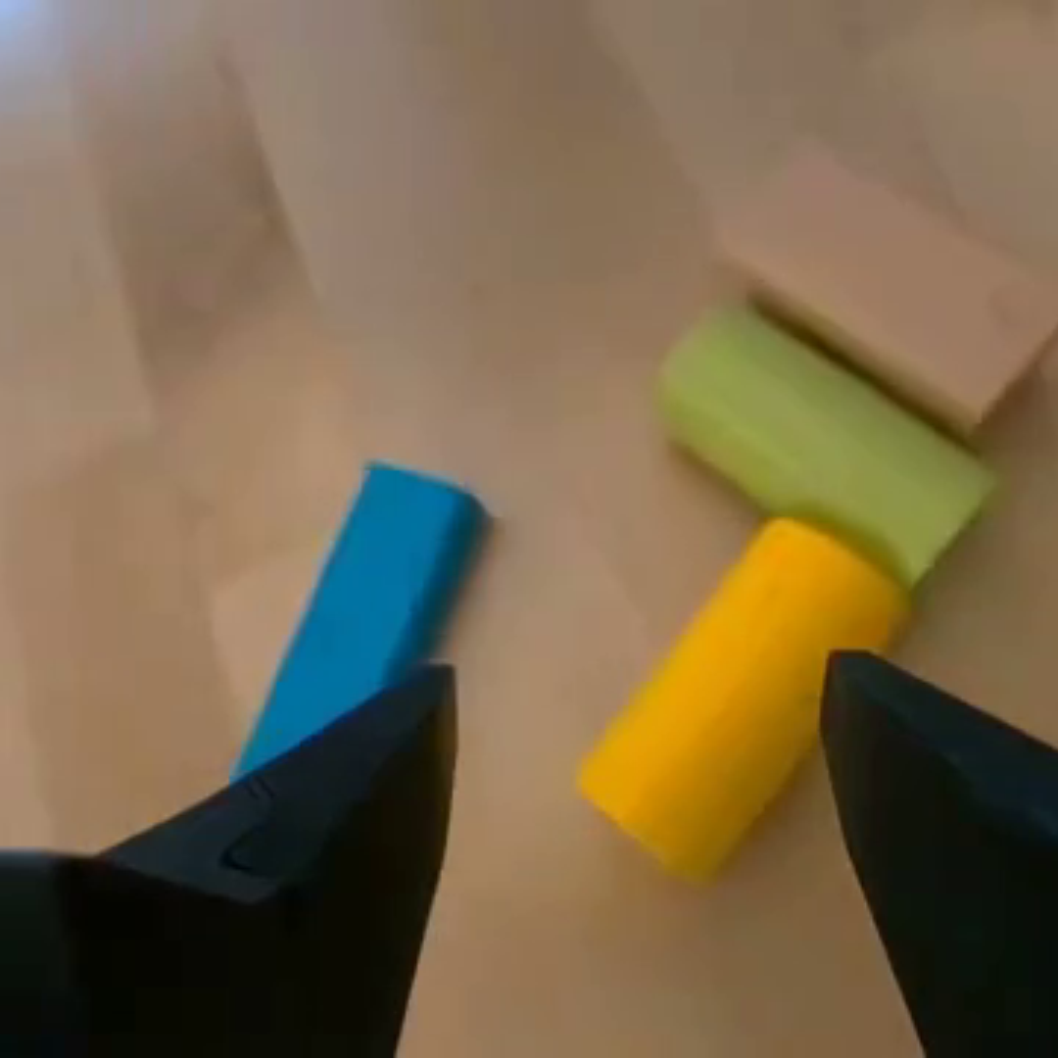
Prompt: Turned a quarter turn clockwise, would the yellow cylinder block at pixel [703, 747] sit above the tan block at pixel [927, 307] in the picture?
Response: Yes

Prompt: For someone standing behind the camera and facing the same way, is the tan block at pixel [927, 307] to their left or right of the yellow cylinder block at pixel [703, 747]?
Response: Right

